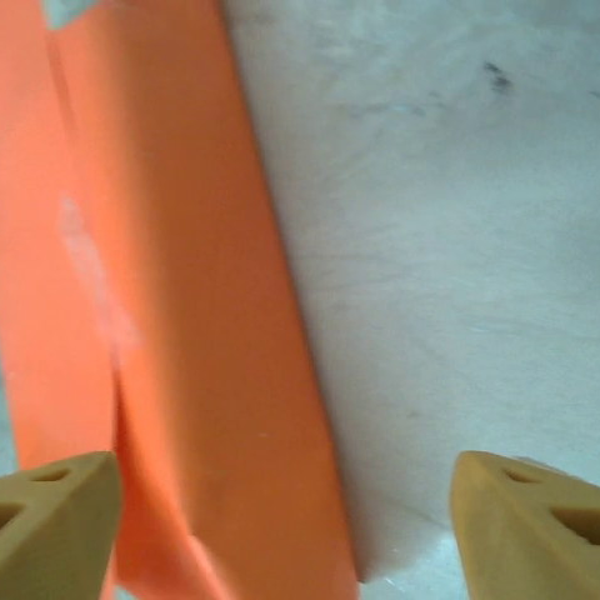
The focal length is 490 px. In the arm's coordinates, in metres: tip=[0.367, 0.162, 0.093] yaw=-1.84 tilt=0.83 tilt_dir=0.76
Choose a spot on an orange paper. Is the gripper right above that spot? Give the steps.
Orange paper: at (151, 338)
Spot straight below the gripper: (469, 391)
Offset right in the picture ~ -0.076 m
Offset up in the picture ~ 0.016 m
Picture right, in the arm's axes = (cos(yaw), sin(yaw)) = (cos(-1.84), sin(-1.84)) = (-0.266, -0.964)
Picture up, in the arm's axes = (-sin(yaw), cos(yaw)) = (0.964, -0.266)
Move = offset right * picture right + offset up * picture up = -0.076 * (-0.266, -0.964) + 0.016 * (0.964, -0.266) = (0.036, 0.069) m
Goal = tip + move = (0.367, 0.162) + (0.036, 0.069) = (0.403, 0.231) m
Length of the move = sqrt(0.036**2 + 0.069**2) = 0.078 m
Lined up (within 0.02 m)? 0.078 >= 0.02, so no
